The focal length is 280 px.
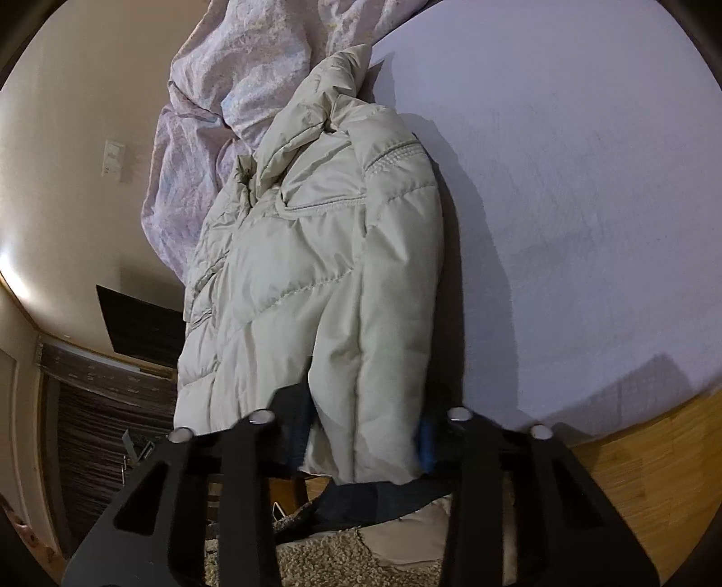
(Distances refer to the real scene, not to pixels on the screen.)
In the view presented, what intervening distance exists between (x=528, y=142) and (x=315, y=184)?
11.7 centimetres

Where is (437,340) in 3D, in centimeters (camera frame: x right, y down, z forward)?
(3.1, 1.9, 10.8)

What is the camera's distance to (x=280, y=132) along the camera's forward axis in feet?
0.73

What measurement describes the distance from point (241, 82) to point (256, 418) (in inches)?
22.18

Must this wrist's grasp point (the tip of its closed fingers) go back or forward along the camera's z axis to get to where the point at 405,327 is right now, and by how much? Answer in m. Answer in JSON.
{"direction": "back", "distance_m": 0.038}

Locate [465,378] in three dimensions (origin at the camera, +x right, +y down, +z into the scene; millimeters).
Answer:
(38, 31, 94)

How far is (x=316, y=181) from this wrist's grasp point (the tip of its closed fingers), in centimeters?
10.8

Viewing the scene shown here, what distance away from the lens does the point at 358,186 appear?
0.13m

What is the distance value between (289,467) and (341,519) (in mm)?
391

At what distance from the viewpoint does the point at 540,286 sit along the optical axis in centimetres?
8.1

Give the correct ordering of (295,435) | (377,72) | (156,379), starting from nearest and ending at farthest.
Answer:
(295,435) < (377,72) < (156,379)

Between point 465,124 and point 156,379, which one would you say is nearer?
point 465,124

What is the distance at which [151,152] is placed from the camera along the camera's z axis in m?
0.57

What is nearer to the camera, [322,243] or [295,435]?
[295,435]

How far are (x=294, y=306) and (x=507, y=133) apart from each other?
131 mm

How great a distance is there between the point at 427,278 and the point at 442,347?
2.9 centimetres

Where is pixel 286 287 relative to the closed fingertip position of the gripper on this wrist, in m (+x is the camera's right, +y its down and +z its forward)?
(-0.038, -0.039, 0.004)

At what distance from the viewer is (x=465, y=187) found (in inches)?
4.66

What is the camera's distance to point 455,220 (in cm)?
11.8

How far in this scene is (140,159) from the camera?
0.58 m

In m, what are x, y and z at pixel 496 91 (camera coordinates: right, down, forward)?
(0.076, -0.113, 0.111)

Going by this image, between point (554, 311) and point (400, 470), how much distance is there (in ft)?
0.24

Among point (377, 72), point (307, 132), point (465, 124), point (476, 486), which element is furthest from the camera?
point (377, 72)

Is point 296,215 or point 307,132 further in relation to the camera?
point 307,132

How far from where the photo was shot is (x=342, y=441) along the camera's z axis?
0.288ft

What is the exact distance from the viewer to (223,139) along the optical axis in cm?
49.3

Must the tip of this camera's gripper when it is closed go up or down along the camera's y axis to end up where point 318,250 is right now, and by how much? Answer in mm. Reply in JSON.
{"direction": "up", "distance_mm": 56}
